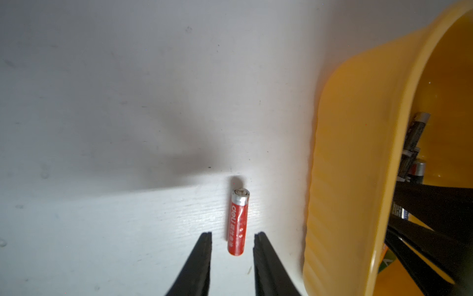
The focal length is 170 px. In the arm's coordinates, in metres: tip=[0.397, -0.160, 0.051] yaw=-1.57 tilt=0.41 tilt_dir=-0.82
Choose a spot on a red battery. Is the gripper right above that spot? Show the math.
Red battery: at (240, 195)
Where the gripper would land: (220, 205)
Error right in the picture ~ 0.012 m
Error up in the picture ~ 0.011 m
Picture right, in the arm's axes = (cos(yaw), sin(yaw)) = (cos(-1.57), sin(-1.57)) = (0.001, -1.000)
Picture up, in the arm's axes = (-sin(yaw), cos(yaw)) = (1.000, 0.001)
Move = error right * picture right + error up * picture up = 0.012 * (0.001, -1.000) + 0.011 * (1.000, 0.001) = (0.011, -0.012) m
New position = tip + move = (0.397, -0.160) + (0.011, -0.012) = (0.408, -0.172) m
Length of the move = sqrt(0.011**2 + (-0.012)**2) = 0.016 m
Lined up (within 0.02 m)? 0.016 < 0.02, so yes
